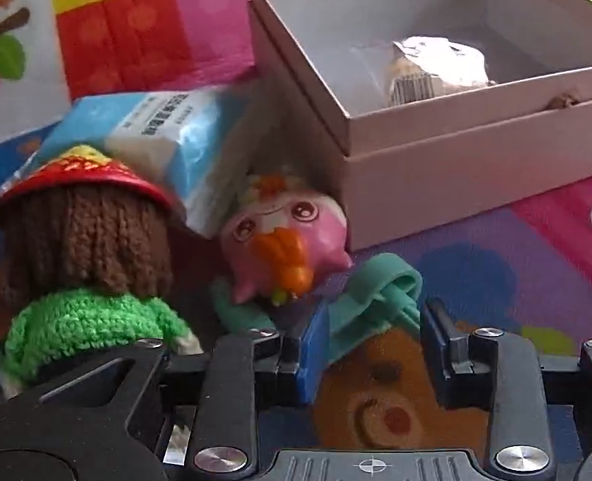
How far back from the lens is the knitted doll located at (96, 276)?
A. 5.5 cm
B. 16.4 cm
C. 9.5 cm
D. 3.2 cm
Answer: B
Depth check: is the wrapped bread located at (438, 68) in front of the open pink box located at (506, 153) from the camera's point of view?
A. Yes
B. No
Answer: B
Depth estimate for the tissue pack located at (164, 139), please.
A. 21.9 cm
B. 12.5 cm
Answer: A
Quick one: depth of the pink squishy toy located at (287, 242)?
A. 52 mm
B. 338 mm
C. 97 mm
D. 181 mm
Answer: D
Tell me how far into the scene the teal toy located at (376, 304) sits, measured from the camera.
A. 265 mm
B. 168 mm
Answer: B
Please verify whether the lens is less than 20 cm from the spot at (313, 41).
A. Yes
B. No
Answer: B
